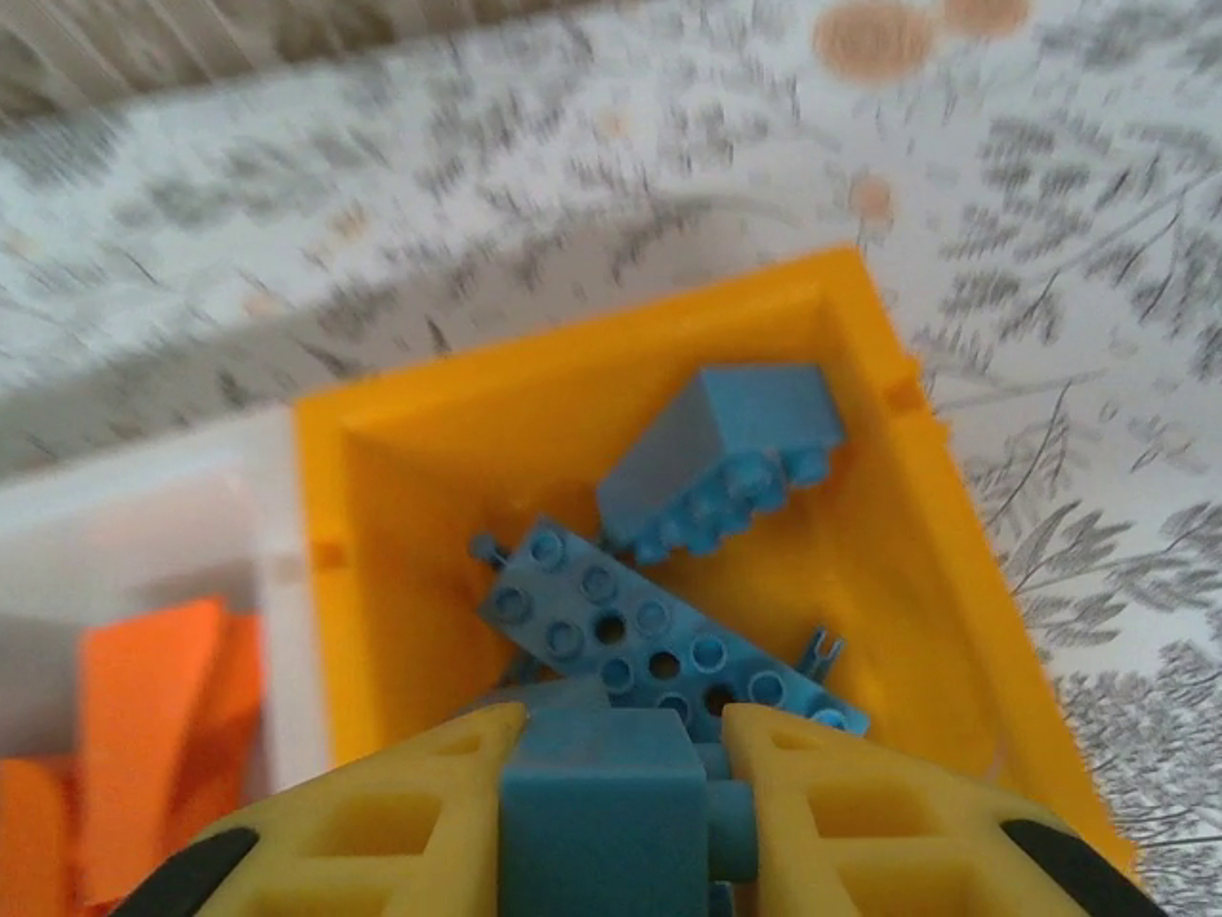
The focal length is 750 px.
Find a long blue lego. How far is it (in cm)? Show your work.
Pixel: (617, 830)
Edges: (501, 812), (753, 812)
Size in pixels = 753 - 501 = 252 px
Real size: about 2.3 cm
Distance from the camera = focal length * real size / size in pixels = 750 * 2.3 / 252 = 6.8 cm
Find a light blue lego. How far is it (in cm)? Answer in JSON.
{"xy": [745, 434], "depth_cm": 14.7}
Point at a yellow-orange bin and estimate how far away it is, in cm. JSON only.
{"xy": [447, 449], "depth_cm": 16.6}
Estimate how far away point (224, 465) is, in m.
0.150
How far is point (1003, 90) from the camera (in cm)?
24.7
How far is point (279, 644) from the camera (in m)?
0.137
